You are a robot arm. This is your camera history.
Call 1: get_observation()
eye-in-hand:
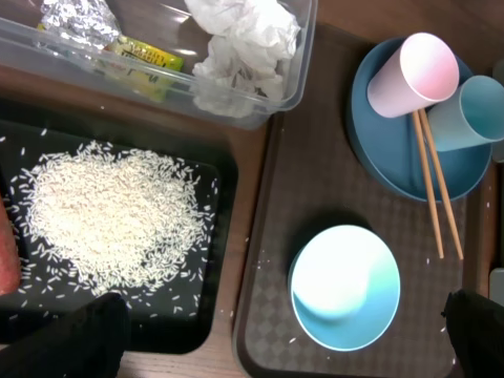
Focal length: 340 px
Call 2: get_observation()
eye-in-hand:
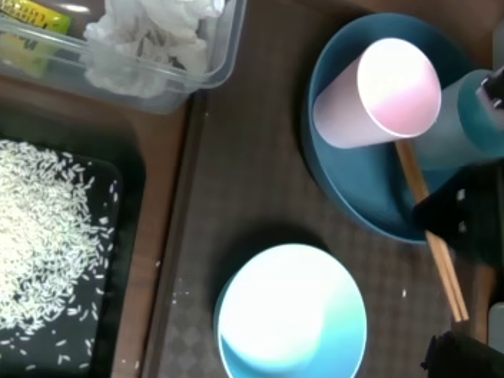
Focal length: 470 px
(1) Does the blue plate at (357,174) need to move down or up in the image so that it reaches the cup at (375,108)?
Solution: up
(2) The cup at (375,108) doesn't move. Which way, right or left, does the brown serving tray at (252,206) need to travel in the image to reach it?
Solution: right
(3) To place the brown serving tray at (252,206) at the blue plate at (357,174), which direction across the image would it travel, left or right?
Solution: right
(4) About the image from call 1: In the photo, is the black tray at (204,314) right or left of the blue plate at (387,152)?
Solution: left
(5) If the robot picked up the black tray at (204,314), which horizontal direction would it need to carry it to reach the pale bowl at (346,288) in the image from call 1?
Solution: right
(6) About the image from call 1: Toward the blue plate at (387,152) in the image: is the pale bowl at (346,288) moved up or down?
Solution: up
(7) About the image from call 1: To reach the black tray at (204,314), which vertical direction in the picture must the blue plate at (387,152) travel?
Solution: down
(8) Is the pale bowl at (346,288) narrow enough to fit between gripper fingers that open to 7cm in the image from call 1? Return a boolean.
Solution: False
